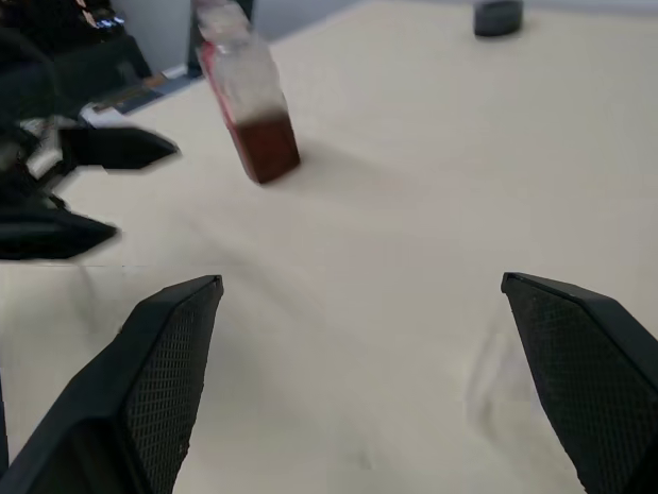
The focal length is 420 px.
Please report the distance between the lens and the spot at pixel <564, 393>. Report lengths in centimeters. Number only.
7.8
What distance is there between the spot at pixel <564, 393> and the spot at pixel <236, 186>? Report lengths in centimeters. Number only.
39.9
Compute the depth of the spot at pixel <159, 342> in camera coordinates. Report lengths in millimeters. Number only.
66
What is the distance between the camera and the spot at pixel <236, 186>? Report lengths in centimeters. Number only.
44.0
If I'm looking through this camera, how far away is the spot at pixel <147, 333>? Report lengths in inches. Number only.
2.7
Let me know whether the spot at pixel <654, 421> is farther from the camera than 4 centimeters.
yes
